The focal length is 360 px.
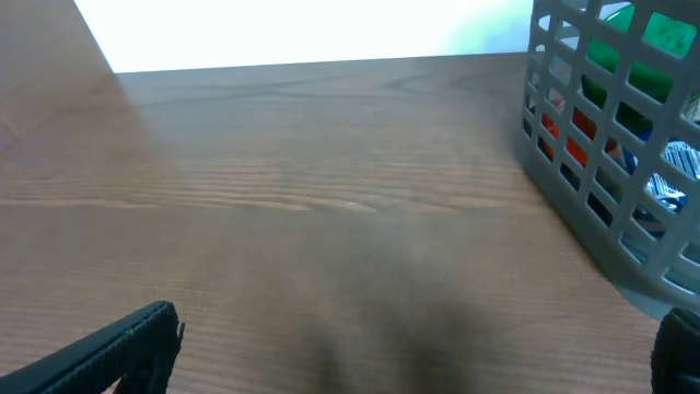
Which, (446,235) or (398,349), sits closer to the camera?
(398,349)

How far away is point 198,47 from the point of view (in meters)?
0.618

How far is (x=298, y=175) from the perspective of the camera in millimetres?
378

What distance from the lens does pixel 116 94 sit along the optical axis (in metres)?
0.584

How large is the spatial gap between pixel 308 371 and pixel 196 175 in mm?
262

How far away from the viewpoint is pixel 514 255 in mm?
276

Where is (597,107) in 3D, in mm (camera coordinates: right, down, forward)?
(149, -54, 213)

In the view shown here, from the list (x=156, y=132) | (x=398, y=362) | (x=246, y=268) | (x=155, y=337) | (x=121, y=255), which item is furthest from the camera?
(x=156, y=132)

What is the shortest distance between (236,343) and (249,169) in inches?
7.98

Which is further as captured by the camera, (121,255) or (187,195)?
(187,195)

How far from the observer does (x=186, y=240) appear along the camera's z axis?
12.76 inches

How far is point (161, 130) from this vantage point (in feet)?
1.571

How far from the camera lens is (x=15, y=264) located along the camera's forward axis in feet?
1.056

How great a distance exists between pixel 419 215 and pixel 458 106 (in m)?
0.199

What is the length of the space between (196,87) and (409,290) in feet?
1.629

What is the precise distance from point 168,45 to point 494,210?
2.019ft

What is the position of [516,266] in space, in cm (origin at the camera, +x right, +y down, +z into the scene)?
(12.5, 5.3, 26.9)

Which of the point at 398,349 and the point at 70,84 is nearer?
the point at 398,349

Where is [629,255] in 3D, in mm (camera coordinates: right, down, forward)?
(171, 36, 217)

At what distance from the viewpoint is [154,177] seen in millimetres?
400

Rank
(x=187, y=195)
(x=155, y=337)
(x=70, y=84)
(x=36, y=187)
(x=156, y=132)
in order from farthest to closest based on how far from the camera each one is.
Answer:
(x=70, y=84) → (x=156, y=132) → (x=36, y=187) → (x=187, y=195) → (x=155, y=337)

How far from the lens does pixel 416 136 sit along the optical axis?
411 millimetres

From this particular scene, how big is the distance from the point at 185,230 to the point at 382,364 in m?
0.220
